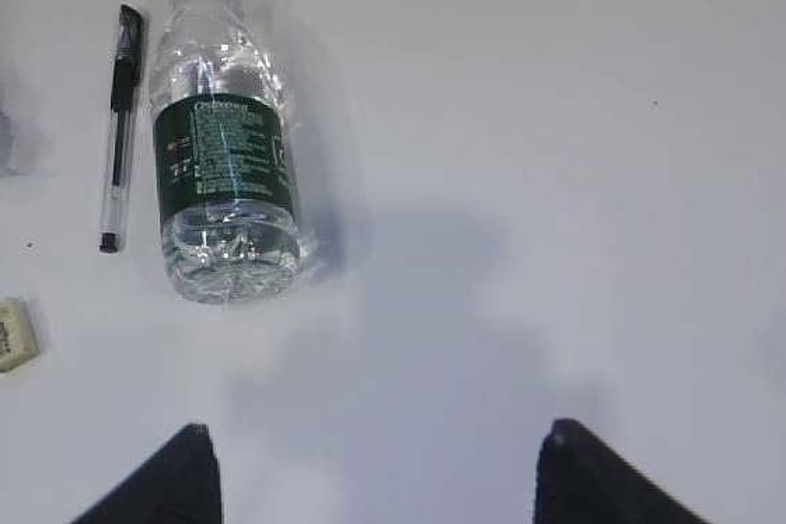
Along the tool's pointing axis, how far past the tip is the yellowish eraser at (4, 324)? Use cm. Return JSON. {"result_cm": 21.7}
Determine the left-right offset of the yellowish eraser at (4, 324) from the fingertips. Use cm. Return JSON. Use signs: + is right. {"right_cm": -18.1}
